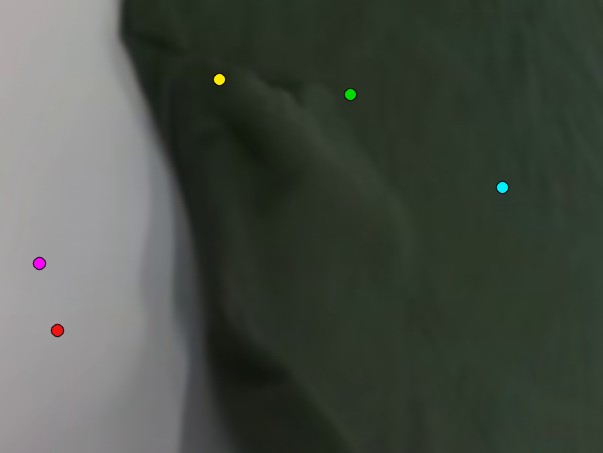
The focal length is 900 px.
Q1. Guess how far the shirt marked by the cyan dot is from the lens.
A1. That's 435 mm.

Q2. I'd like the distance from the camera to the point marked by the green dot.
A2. Its depth is about 367 mm.

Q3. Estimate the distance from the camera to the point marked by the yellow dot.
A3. Maybe 286 mm.

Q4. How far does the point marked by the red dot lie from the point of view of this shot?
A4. The depth is 230 mm.

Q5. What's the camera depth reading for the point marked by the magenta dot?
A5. Somewhere near 235 mm.

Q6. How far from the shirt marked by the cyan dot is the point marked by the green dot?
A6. roughly 109 mm

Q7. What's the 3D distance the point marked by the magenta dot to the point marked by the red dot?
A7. Around 18 mm.

